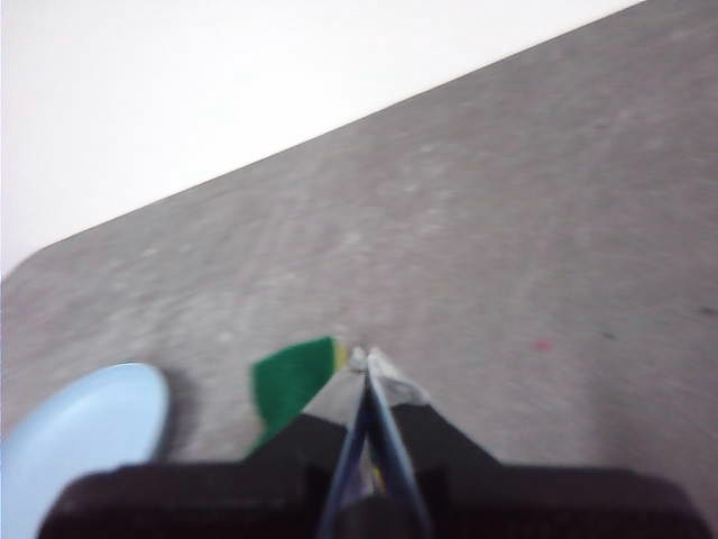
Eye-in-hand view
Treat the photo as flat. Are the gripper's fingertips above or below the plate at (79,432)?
above

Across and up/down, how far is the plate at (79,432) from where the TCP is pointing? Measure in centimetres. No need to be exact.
left 25cm; down 22cm

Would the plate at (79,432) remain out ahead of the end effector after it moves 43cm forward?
no

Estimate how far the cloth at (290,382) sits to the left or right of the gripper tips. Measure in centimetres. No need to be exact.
left 5cm

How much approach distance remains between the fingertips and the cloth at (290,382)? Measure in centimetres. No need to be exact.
17cm

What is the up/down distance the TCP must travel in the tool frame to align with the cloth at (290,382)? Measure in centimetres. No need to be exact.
down 12cm

